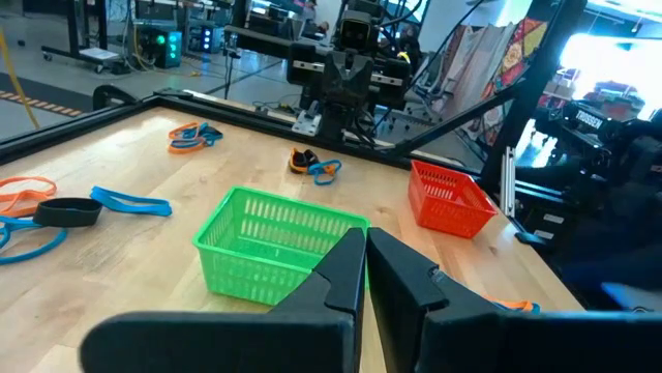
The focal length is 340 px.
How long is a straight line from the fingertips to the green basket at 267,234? 27.3 centimetres.
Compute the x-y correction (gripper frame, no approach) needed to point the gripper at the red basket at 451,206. Right: 15.7 centimetres, down: 13.1 centimetres.
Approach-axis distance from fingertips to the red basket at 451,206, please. 34.7 centimetres.
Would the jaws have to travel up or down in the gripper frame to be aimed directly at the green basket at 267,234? Down.
